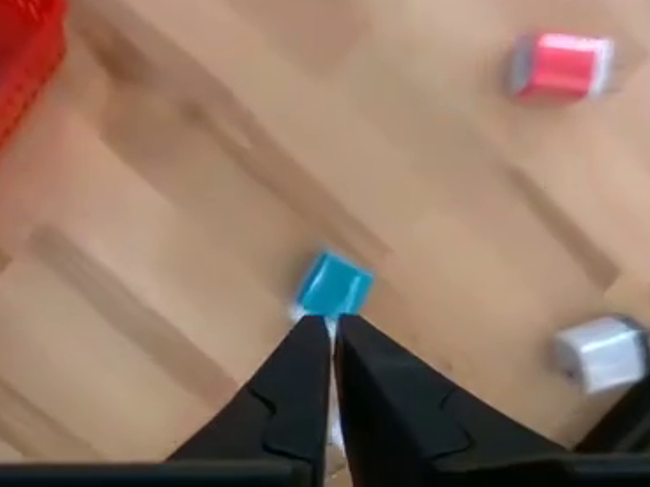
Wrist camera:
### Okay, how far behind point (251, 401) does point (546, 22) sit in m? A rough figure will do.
0.23 m.

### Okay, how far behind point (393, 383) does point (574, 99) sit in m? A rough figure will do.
0.22 m.

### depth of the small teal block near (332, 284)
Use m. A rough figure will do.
0.28 m.

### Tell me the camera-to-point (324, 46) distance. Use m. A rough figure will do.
0.28 m.

